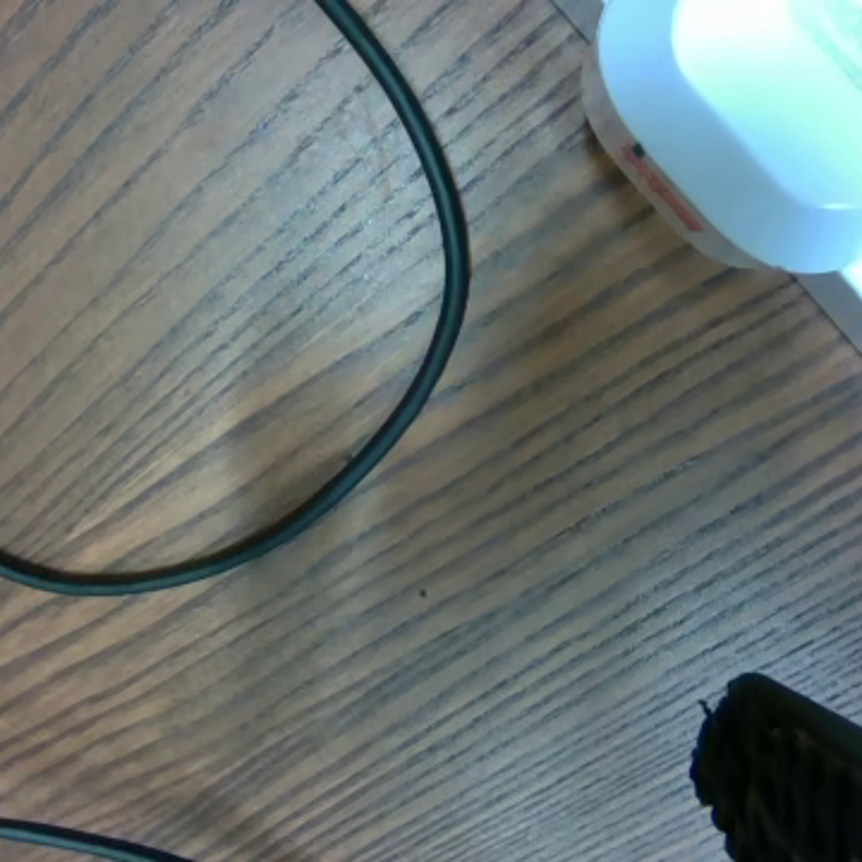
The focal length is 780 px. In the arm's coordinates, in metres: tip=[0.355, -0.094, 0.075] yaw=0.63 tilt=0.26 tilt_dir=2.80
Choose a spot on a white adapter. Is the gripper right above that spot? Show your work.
White adapter: at (860, 140)
Spot straight below the gripper: (401, 503)
Offset right in the image ≈ 0.060 m
Offset up in the image ≈ 0.069 m
Image right, in the arm's axes = (cos(yaw), sin(yaw)) = (cos(0.63), sin(0.63)) = (0.808, 0.589)
Image up, in the arm's axes = (-sin(yaw), cos(yaw)) = (-0.589, 0.808)
Move = offset right × image right + offset up × image up = 0.060 × (0.808, 0.589) + 0.069 × (-0.589, 0.808) = (0.008, 0.091) m
Target = tip + move = (0.355, -0.094) + (0.008, 0.091) = (0.363, -0.003) m
Distance to move = √(0.008² + 0.091²) = 0.091 m
Lined up (within 0.02 m)? 0.091 ≥ 0.02, so no
